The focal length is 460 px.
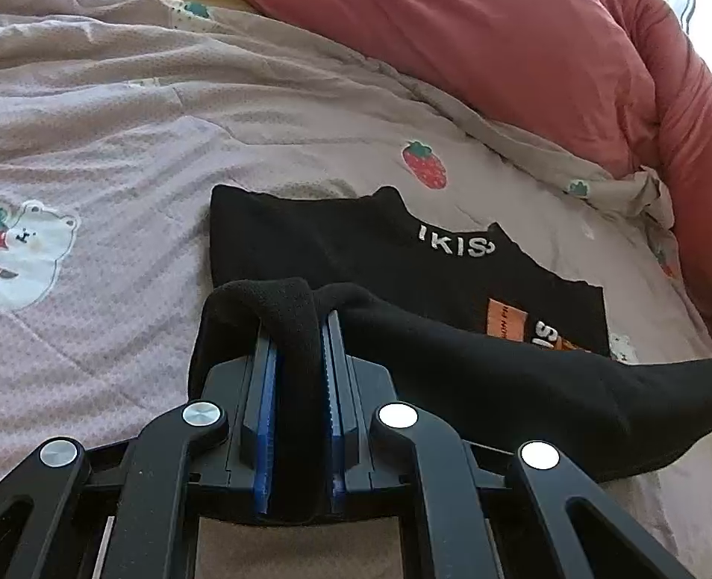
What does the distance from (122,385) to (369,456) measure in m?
0.184

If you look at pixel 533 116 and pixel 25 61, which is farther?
pixel 533 116

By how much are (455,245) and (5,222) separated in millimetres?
365

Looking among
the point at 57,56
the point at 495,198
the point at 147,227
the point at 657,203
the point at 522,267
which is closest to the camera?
the point at 147,227

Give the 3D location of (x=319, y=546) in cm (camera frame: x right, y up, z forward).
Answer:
(-1.4, -13.5, 21.4)

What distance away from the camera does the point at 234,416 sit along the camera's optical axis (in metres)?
0.084

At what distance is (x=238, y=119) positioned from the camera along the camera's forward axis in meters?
0.386

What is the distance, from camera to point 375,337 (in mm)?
151

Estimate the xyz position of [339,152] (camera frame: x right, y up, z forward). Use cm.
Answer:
(-1.4, 13.2, 43.1)

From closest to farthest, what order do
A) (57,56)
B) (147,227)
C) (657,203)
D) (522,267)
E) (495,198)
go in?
(147,227) → (57,56) → (522,267) → (495,198) → (657,203)

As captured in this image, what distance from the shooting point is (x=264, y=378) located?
0.095m

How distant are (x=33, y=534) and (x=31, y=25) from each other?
1.407 feet

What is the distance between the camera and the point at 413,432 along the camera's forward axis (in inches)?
3.11

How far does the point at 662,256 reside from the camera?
665 mm

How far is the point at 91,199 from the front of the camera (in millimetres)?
274

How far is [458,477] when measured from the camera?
0.069 m

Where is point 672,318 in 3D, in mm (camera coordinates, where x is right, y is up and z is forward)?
(465, -62, 558)

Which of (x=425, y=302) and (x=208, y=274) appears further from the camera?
(x=425, y=302)

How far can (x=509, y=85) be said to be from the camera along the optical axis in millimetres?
533

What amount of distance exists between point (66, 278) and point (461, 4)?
1.695ft

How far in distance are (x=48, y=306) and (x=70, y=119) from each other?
6.25 inches

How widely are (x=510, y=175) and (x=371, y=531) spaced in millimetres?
473

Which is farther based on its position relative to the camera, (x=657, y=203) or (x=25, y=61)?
(x=657, y=203)
